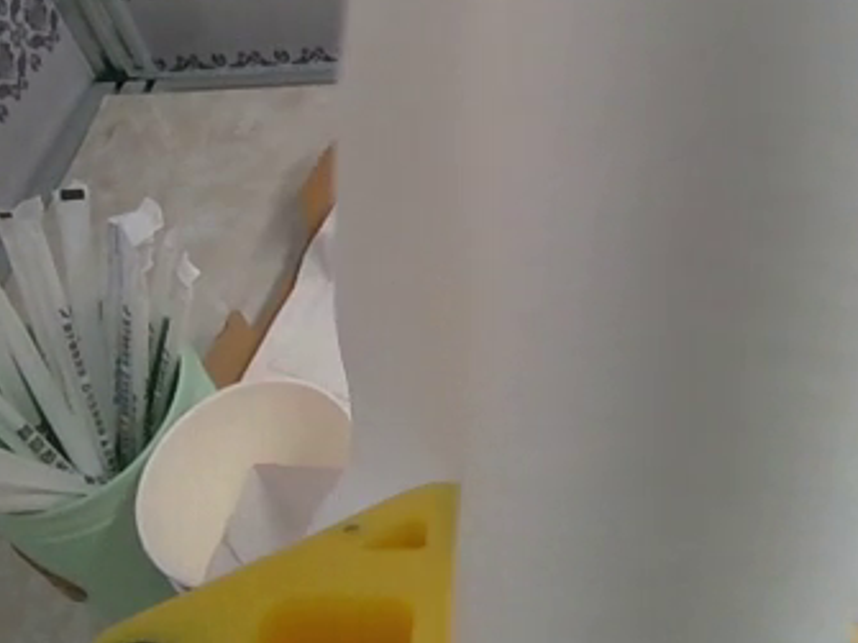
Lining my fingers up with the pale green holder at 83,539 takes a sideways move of 16.1 centimetres left.
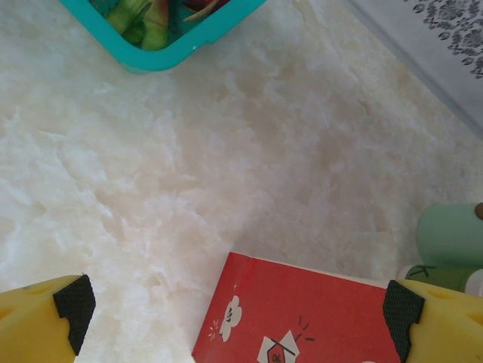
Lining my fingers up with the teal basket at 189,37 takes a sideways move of 3.6 centimetres left.
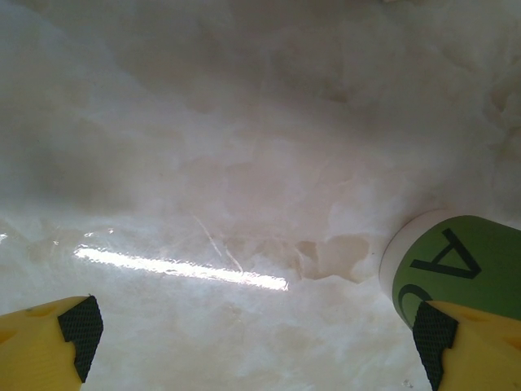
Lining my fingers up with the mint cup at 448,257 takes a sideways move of 8.3 centimetres right.
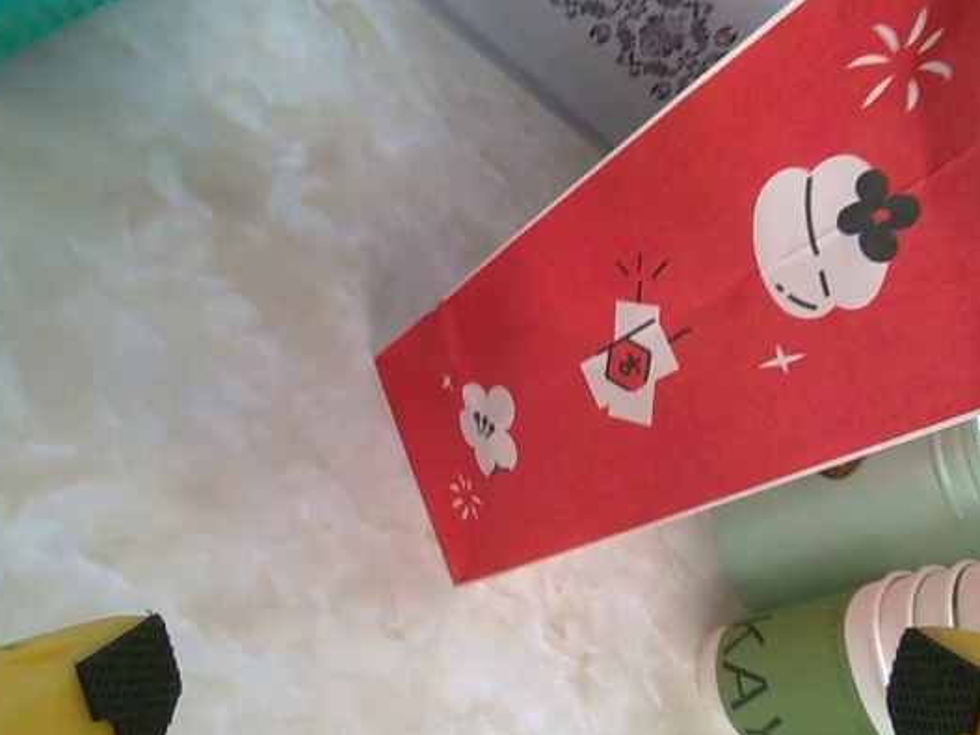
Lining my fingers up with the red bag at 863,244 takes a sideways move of 8.2 centimetres right.
